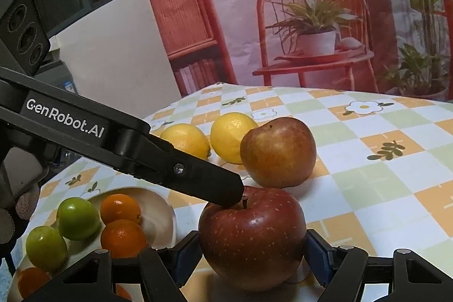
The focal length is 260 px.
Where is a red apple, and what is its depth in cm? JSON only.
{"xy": [252, 242], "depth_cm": 11.4}
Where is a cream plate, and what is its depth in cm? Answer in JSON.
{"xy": [159, 225], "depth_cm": 21.7}
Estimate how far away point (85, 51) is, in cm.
102.8
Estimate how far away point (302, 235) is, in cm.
12.6
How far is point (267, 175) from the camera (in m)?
0.21
